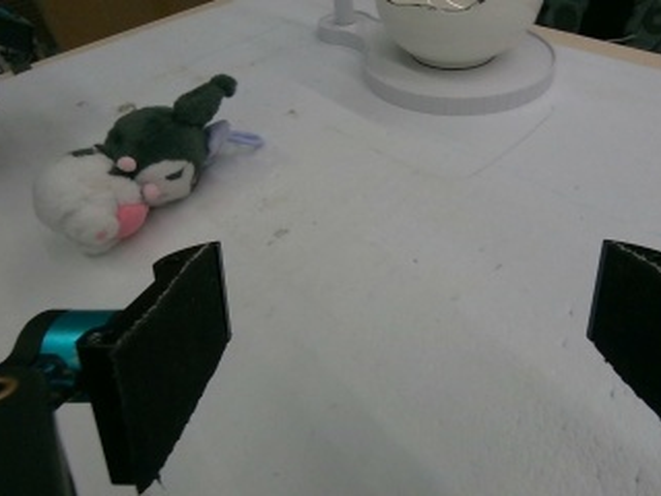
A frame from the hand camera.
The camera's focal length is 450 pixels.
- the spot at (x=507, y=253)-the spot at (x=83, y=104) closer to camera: The spot at (x=507, y=253)
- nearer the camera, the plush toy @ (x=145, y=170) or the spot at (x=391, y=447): The spot at (x=391, y=447)
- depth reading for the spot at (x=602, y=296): 3.6 in
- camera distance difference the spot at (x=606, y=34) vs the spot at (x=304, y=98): 41.4 in
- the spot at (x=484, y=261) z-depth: 9.2 in
